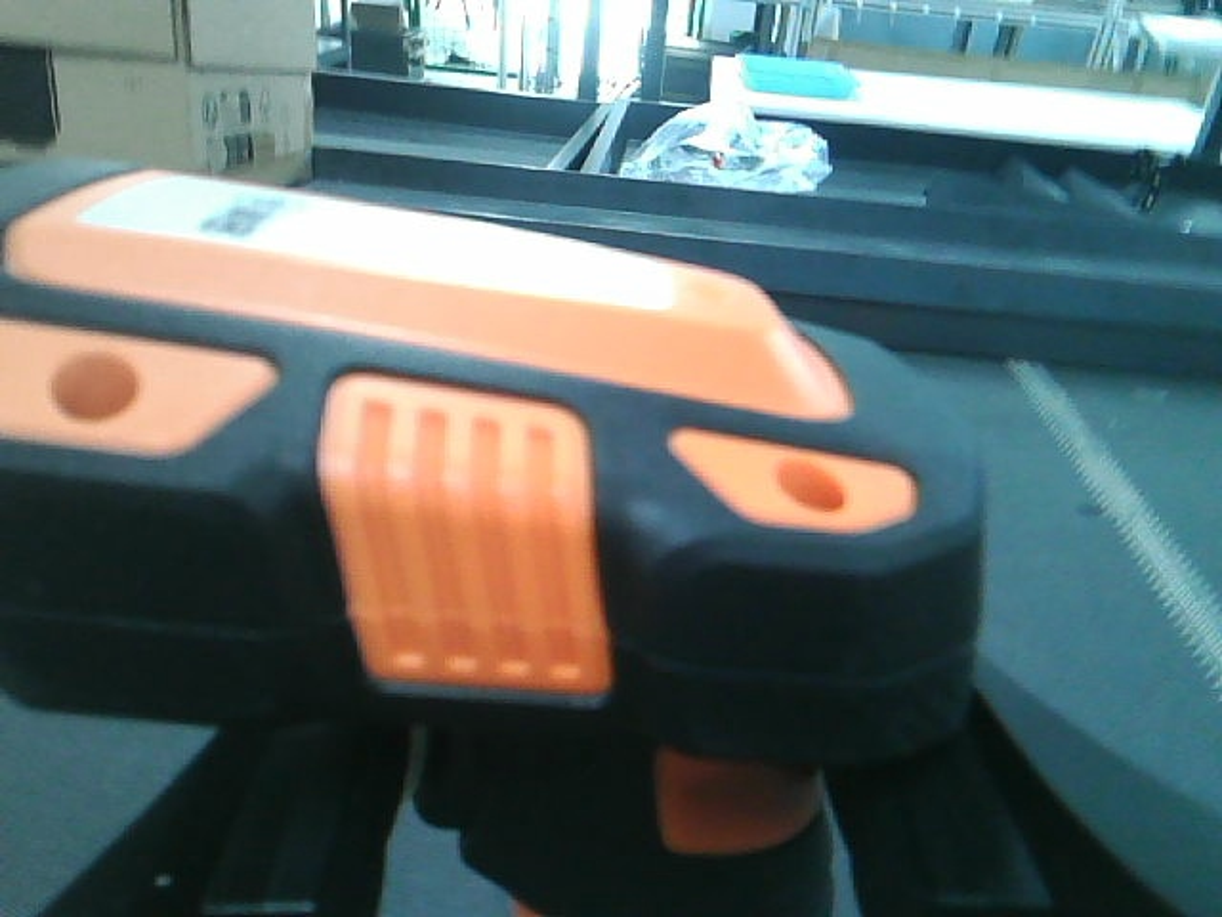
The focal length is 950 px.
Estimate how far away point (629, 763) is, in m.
0.10
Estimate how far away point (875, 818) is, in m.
0.09
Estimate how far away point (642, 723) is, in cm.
7.4
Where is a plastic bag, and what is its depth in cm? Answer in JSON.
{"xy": [715, 144], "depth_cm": 147.4}
